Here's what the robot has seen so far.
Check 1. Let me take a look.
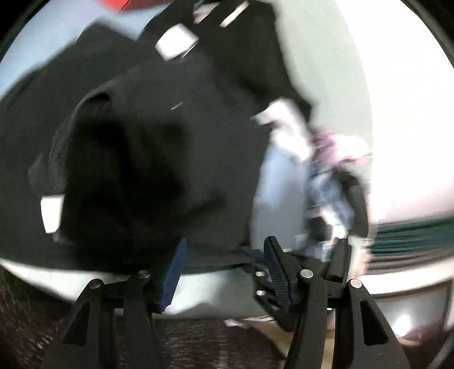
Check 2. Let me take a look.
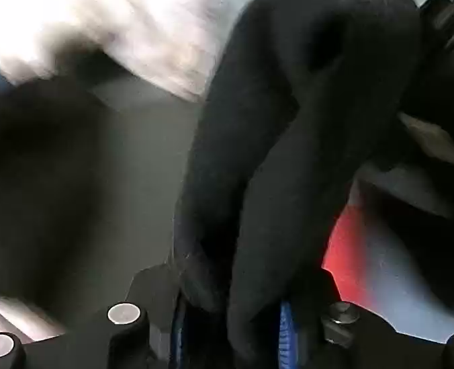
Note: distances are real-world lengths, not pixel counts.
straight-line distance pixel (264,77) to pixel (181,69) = 58.5cm
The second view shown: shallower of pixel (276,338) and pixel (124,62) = pixel (276,338)
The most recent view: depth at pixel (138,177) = 52.4cm
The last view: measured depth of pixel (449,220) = 35.5cm
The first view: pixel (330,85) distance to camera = 46.5cm
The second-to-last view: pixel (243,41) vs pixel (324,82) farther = pixel (324,82)
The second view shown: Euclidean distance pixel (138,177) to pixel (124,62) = 21.9cm
